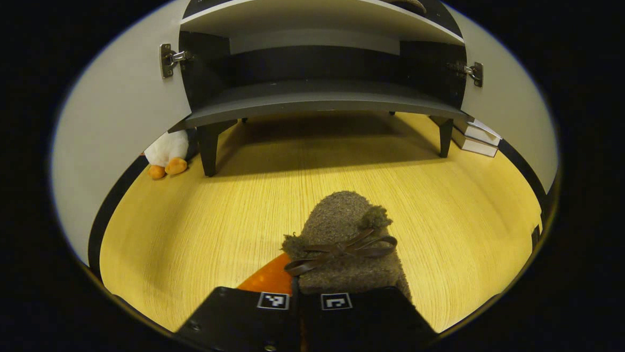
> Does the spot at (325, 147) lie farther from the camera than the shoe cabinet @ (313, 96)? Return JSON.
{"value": true}
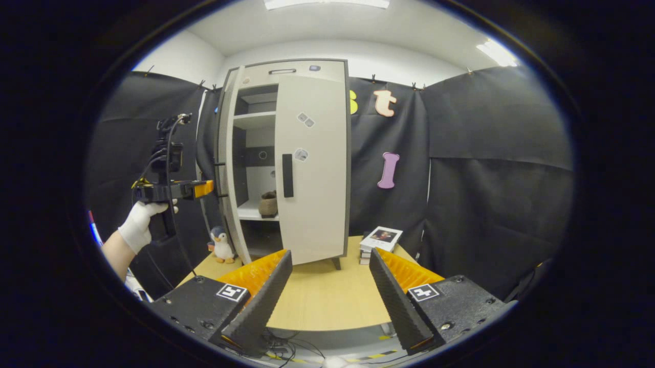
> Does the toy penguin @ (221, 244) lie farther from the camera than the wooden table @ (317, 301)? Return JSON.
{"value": true}
